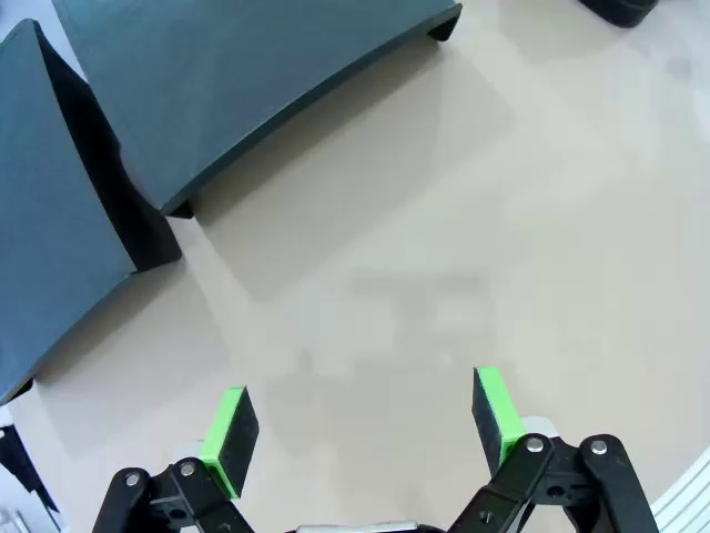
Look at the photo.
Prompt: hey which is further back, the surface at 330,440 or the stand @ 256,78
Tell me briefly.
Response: Probably the surface at 330,440.

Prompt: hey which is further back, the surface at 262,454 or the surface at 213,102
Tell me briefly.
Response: Probably the surface at 262,454.

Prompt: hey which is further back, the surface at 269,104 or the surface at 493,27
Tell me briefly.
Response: Probably the surface at 493,27.

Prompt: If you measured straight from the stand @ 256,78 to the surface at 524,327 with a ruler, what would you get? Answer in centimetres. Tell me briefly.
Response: 21.3 centimetres

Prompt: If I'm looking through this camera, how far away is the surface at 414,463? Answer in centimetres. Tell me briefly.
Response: 23.3 centimetres, roughly.

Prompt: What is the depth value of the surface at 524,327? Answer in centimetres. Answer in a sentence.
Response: The camera is 23.2 centimetres from the surface at 524,327.

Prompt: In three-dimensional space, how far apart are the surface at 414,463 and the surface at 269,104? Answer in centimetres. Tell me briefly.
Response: ~22.9 centimetres

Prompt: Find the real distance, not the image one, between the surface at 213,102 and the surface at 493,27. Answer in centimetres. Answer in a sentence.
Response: I'd say 21.0 centimetres.

